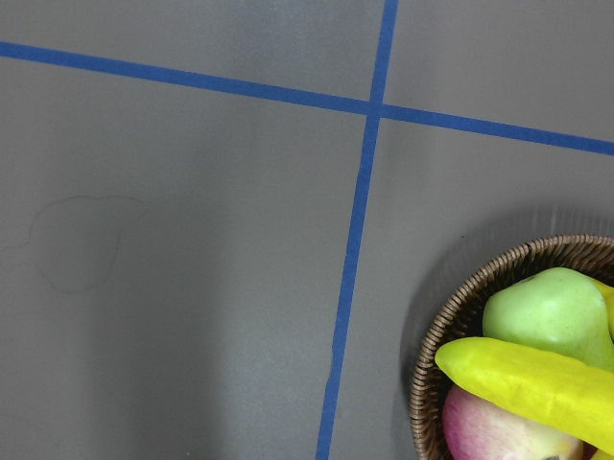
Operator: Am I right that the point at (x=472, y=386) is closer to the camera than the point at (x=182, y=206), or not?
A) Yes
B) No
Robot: A
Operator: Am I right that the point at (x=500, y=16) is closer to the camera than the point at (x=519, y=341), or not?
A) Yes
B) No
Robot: B
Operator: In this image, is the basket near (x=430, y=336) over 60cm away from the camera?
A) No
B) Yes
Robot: A
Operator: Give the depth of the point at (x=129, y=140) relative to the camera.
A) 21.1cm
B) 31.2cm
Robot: B
